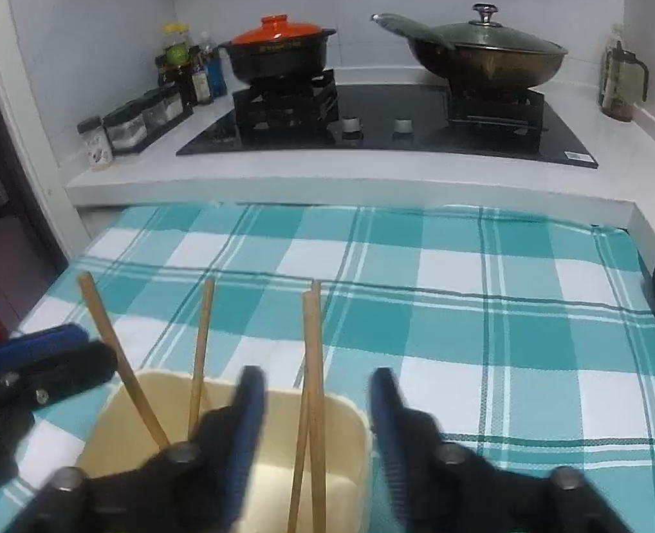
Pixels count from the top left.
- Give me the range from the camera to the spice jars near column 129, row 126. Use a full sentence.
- The estimated depth of the spice jars near column 129, row 126 from the camera is 733 mm.
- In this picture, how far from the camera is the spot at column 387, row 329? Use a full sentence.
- In camera coordinates, the spot at column 387, row 329 has a depth of 392 mm.
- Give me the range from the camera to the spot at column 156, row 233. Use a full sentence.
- Along the camera's viewing axis, the spot at column 156, row 233 is 587 mm out.
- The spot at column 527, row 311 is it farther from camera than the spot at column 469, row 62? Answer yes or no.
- no
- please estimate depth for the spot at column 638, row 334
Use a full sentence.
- Measured from the camera, the spot at column 638, row 334 is 336 mm away.
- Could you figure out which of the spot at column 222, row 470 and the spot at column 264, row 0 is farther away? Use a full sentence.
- Comparing the spot at column 222, row 470 with the spot at column 264, row 0, the object at greater depth is the spot at column 264, row 0.
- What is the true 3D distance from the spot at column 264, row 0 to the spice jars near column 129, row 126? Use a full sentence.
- Between the spot at column 264, row 0 and the spice jars near column 129, row 126, the distance is 515 mm.
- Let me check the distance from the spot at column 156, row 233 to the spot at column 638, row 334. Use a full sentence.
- From the spot at column 156, row 233 to the spot at column 638, row 334 it is 681 mm.
